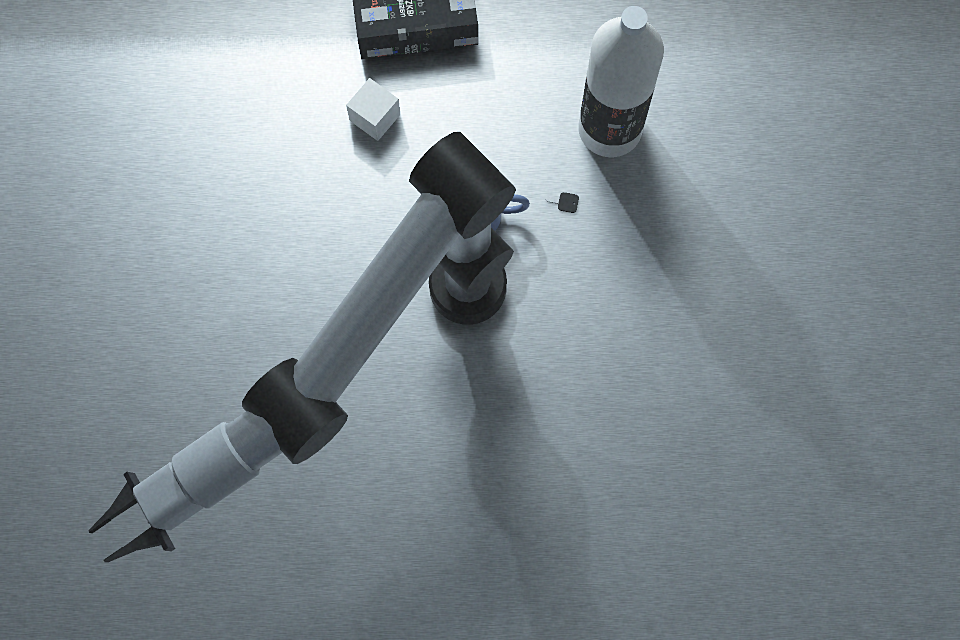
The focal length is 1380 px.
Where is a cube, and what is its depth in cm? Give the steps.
Pixel: (373, 109)
Edges: (355, 94), (391, 124)
Apparent span = sqrt((391 - 355)**2 + (124 - 94)**2) = 47 px
Physical span ~ 6.3 cm
Depth = focal length * physical span / apparent span = 1380 * 6.3 / 47 = 185.0 cm
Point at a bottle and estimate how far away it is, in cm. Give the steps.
Pixel: (620, 83)
Edges: (587, 74), (654, 88)
Apparent span = sqrt((654 - 587)**2 + (88 - 74)**2) = 68 px
Physical span ~ 8.4 cm
Depth = focal length * physical span / apparent span = 1380 * 8.4 / 68 = 170.5 cm
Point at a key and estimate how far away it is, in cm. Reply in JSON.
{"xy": [565, 202], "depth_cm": 186.5}
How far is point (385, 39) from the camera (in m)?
1.88
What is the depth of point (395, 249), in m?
1.45
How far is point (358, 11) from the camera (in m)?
1.88
